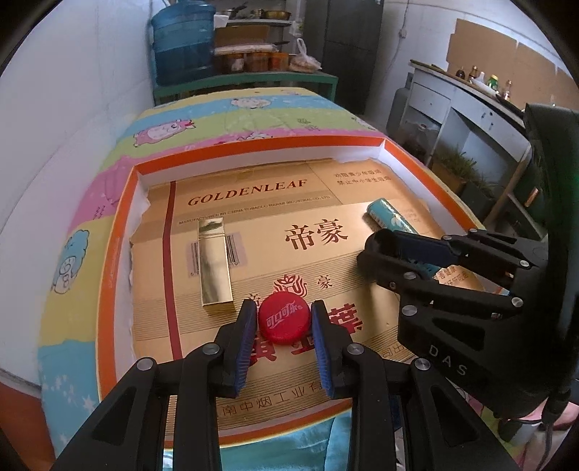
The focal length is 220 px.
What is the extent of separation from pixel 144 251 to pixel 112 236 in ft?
0.094

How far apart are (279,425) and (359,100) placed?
7.879 feet

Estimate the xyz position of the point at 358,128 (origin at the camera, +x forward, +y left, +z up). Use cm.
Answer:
(35.0, -13.3, 21.9)

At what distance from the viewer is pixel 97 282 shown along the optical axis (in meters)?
0.128

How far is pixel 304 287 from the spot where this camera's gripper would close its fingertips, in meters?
0.019

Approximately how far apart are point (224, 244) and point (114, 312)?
0.273 feet

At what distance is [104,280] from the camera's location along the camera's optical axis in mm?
100

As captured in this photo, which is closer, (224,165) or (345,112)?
(224,165)

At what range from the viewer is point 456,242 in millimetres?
119

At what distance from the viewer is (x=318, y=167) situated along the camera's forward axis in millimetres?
234

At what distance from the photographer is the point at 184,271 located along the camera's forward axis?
13.7cm

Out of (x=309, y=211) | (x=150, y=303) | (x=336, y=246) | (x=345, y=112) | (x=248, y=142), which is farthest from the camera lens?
(x=345, y=112)

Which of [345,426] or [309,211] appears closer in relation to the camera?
[345,426]

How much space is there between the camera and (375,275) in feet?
0.447

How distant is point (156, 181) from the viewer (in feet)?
0.643

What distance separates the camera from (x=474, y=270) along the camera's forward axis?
0.366ft

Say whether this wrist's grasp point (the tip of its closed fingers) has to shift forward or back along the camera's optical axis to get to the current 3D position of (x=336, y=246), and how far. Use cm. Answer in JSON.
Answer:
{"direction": "forward", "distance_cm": 3.2}

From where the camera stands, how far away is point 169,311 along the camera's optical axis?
12.1 centimetres

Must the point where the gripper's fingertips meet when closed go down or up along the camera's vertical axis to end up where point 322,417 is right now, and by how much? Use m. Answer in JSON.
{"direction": "down", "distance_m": 0.034}

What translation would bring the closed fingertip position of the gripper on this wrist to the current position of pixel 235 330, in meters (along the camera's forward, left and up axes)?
(-0.039, 0.022, -0.002)

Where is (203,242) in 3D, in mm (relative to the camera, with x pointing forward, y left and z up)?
(132, 51, 4)

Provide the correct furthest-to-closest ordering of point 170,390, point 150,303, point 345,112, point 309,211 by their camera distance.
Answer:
point 345,112 → point 309,211 → point 150,303 → point 170,390

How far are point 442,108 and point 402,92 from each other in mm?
507

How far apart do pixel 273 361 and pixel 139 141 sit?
38.6 centimetres

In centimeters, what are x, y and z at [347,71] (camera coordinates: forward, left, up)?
(148.8, -56.4, 158.9)

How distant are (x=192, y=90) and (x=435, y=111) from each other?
4.166ft

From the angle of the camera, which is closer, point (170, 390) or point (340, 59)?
point (170, 390)
